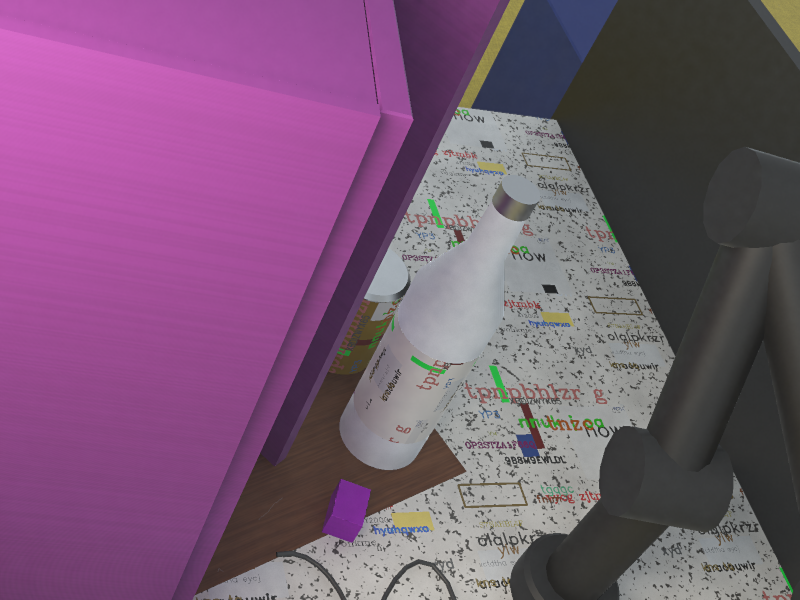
How far away from the viewer does the bottle at pixel (436, 336) sit? Reply in plain English.
Roughly 844 millimeters.
Is distance camera to the block at pixel (346, 511) smaller than 600 millimeters? (Y/N)
N
From the camera, how far is the spot at (380, 317)? Reply in plain English.
It's 963 millimeters away.
Is the spot at (579, 48) more remote from the camera than the spot at (723, 356)? (Y/N)
Y
The bottle at pixel (436, 336) and the block at pixel (346, 511): distance? Reply in plain English.
164 millimeters
